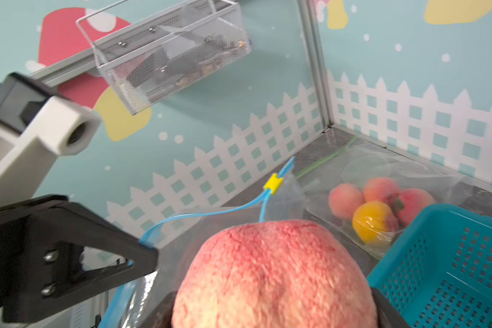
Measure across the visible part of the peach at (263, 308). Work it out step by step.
Actual size ≈ 6.5 cm
Edges: (173, 308), (375, 308)
Size in the image = 375 - 173 = 202 px
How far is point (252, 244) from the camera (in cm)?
8.1
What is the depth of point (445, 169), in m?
0.55
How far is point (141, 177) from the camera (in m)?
0.61
